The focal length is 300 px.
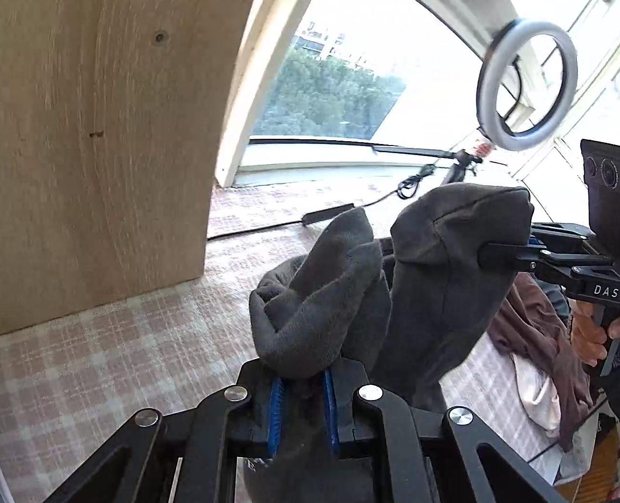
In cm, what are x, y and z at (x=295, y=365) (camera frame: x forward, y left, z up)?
(8.9, 0.4, -3.7)

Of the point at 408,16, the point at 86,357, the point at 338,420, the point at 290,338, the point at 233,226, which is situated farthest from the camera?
the point at 408,16

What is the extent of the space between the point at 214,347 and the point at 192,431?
16.2 cm

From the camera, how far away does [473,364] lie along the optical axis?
320 mm

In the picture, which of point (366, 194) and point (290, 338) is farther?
point (366, 194)

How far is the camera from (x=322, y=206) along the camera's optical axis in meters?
0.366

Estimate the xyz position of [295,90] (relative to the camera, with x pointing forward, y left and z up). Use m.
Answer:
(0.432, 0.022, 0.265)

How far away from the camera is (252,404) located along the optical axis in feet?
0.244

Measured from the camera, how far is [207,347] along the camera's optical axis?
207 millimetres

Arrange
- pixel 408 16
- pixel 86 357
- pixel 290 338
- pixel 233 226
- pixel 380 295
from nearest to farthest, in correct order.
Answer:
pixel 290 338 → pixel 380 295 → pixel 86 357 → pixel 233 226 → pixel 408 16

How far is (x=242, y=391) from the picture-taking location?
0.076 meters

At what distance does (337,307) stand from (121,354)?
17.2 cm

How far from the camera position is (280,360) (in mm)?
89

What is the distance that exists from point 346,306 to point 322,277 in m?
0.023

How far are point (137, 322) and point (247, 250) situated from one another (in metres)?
0.125

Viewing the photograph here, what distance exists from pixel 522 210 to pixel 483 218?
0.028 m

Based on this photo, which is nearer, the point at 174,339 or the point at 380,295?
the point at 380,295

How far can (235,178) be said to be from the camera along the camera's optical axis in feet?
1.081

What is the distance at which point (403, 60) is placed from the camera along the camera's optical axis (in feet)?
1.490

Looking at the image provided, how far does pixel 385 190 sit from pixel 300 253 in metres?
0.228

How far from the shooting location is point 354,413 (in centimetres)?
7.1

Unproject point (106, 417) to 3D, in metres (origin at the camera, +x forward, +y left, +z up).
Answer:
(0.139, 0.137, -0.112)

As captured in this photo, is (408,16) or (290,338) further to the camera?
(408,16)
